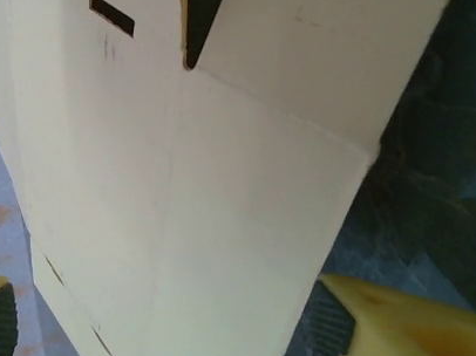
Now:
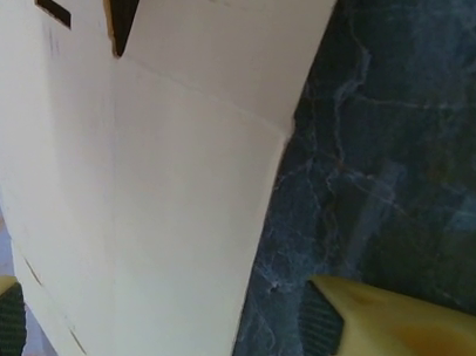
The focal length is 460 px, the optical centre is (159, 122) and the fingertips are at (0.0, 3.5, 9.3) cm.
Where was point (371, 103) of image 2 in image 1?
[438, 108]
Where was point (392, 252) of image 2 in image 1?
[449, 250]
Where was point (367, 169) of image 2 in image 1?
[429, 170]
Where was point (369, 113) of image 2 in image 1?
[436, 117]
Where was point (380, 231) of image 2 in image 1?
[438, 230]
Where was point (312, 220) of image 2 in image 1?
[365, 219]
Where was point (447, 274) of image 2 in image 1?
out of view
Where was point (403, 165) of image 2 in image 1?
[469, 168]
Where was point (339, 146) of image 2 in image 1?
[400, 149]
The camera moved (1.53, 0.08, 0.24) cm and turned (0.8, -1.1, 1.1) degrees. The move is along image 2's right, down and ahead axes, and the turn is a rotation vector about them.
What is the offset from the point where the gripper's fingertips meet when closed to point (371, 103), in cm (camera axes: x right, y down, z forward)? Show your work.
Match in image 1: (438, 108)
Lens distortion: small
Corrected for the turn = (438, 108) rotated by (-0.8, 1.1, -1.1) degrees = (450, 109)
Shift in x = 450 - 371 = 79 px
Pixels from centre = 450 - 159 = 291 px
Depth = (focal length * move right - pixels from centre * move ahead) / shift = (460 * 1.53 - 291 * 0.24) / 79 = (703.8 - 69.84) / 79 = 633.96 / 79 = 8.0 cm
Right of the camera = (x - centre x) * depth / focal length = (371 - 159) * 8.0 / 460 = 3.7 cm
Down from the camera = (y - centre y) * depth / focal length = (103 - 122) * 8.0 / 460 = -0.3 cm
Offset = (right, down, depth) - fingertips = (3.7, -0.3, 8.0) - (0.0, 3.5, 9.3) = (3.7, -3.8, -1.3) cm
Would the fingertips close on that exact spot? no
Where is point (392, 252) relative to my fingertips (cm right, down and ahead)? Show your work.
Match in image 1: (449, 250)
Lens distortion: small
Corrected for the turn = (449, 250) rotated by (-0.8, 1.1, -1.1) degrees = (465, 253)
Shift in x = 465 - 392 = 73 px
Pixels from centre = 465 - 159 = 306 px
Depth = (focal length * move right - pixels from centre * move ahead) / shift = (460 * 1.53 - 306 * 0.24) / 73 = (703.8 - 73.44) / 73 = 630.36 / 73 = 8.6 cm
Right of the camera = (x - centre x) * depth / focal length = (392 - 159) * 8.6 / 460 = 4.4 cm
Down from the camera = (y - centre y) * depth / focal length = (252 - 122) * 8.6 / 460 = 2.4 cm
Offset = (right, down, depth) - fingertips = (4.4, 2.4, 8.6) - (0.0, 3.5, 9.3) = (4.4, -1.1, -0.7) cm
Would the fingertips close on that exact spot? maybe
